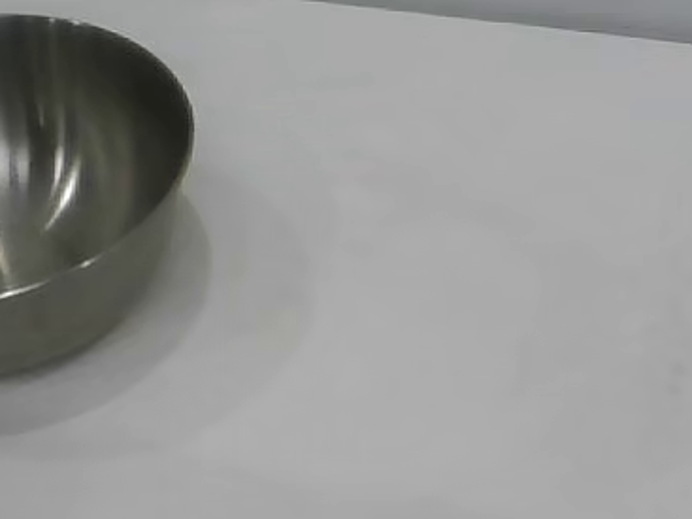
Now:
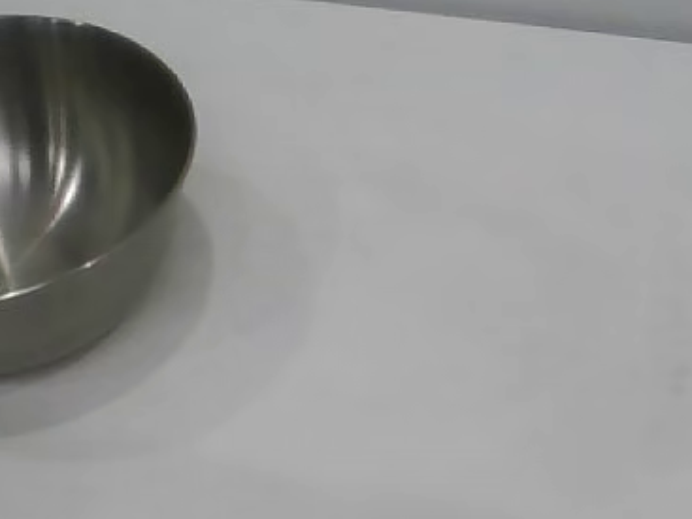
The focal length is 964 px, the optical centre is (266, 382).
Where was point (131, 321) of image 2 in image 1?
[128, 321]
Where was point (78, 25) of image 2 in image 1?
[76, 25]
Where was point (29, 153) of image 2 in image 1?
[27, 153]
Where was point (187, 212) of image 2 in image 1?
[185, 212]
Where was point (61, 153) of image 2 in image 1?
[59, 153]
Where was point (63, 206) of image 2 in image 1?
[60, 206]
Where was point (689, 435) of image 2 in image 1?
[684, 434]
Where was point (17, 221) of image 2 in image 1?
[15, 220]
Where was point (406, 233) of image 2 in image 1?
[403, 233]
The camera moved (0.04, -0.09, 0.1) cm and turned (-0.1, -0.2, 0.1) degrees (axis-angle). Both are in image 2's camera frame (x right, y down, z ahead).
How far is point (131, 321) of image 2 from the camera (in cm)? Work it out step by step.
Match in image 1: (128, 321)
Lens distortion: small
With the camera's turn undone = (128, 321) rotated by (0.1, 0.2, -0.1) degrees = (131, 320)
Parallax in y = 320 − 321 = -1 px, too small to triangulate
Depth ≈ 49.0 cm
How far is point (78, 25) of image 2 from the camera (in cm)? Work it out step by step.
Match in image 1: (76, 25)
Lens distortion: small
With the camera's turn undone = (76, 25) rotated by (0.1, 0.2, -0.1) degrees = (79, 24)
Parallax in x = 79 − 78 = 1 px, too small to triangulate
Depth ≈ 49.5 cm
